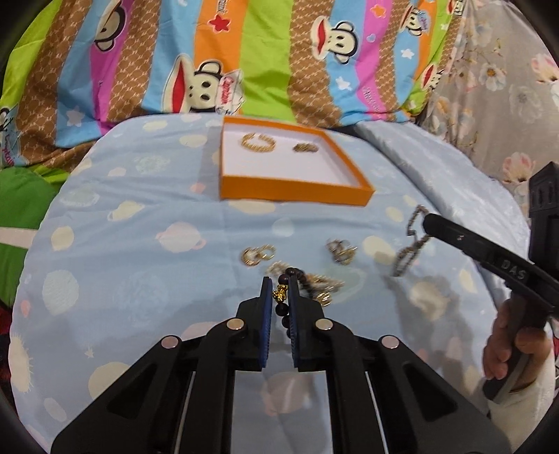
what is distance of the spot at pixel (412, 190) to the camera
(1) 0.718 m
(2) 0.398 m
2
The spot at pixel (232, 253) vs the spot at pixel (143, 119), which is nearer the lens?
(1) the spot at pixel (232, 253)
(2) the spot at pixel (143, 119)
1
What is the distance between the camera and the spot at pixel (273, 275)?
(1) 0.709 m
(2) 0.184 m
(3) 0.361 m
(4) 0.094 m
2
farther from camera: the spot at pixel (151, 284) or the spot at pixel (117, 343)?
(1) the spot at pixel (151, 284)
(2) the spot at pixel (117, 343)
1
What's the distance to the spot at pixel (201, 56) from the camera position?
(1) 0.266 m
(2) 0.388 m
2
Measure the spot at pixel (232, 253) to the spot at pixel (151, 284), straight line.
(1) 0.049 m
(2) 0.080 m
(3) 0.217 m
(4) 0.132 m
2
